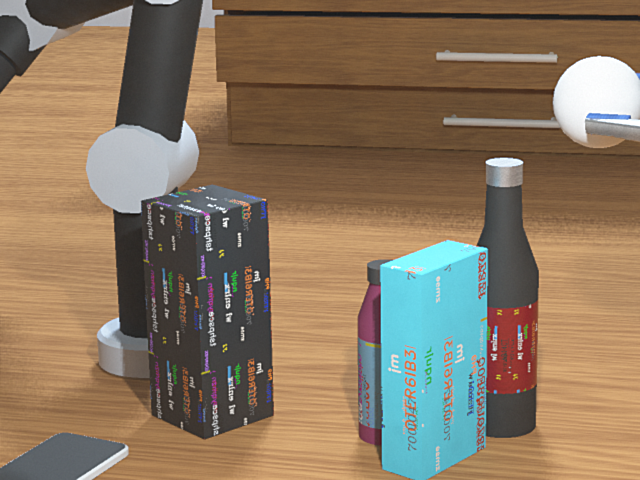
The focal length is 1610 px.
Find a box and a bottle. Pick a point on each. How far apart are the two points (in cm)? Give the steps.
Box: pixel (433, 358), depth ≈ 125.4 cm
Bottle: pixel (509, 305), depth ≈ 132.1 cm
Difference across the image ≈ 7.7 cm
Depth difference = 132.1 − 125.4 = 6.7 cm
Straight-line distance = √(difference across the image² + depth difference²) = √(7.7² + 6.7²) = 10.2 cm
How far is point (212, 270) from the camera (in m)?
1.330
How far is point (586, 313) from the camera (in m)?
1.662
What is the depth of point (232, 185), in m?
2.214
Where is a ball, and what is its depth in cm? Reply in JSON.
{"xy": [595, 96], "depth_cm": 114.8}
